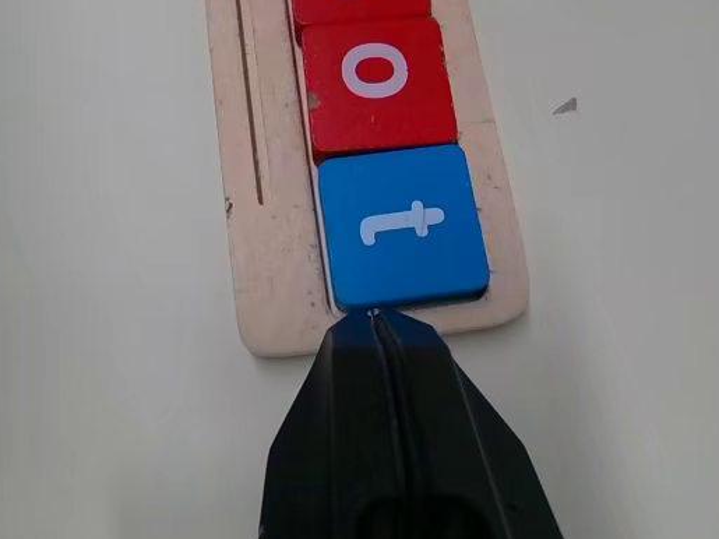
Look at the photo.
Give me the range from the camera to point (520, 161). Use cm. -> 12.5 cm
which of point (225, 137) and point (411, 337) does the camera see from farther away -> Point (225, 137)
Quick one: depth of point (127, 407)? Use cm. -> 10.6 cm
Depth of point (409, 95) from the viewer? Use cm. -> 11.4 cm
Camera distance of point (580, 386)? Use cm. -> 11.4 cm
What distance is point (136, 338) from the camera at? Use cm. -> 10.9 cm
